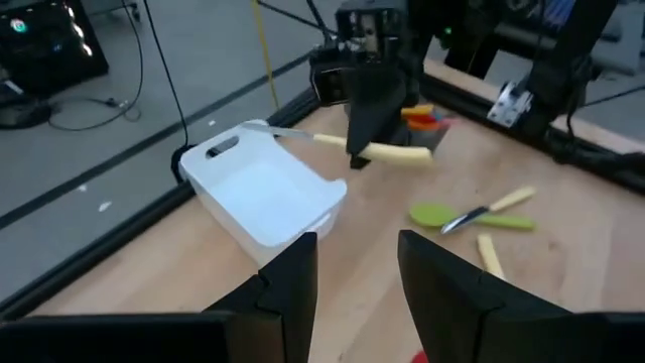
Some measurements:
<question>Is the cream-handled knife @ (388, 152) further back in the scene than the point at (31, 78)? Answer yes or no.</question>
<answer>no</answer>
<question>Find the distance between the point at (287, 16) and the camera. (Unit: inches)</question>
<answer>121.5 in</answer>
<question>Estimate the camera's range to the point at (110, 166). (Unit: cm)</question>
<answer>167.1 cm</answer>
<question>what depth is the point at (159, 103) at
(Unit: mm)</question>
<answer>2057 mm</answer>
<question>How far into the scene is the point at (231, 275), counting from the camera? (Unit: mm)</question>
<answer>411 mm</answer>
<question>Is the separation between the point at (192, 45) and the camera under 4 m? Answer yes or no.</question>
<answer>yes</answer>
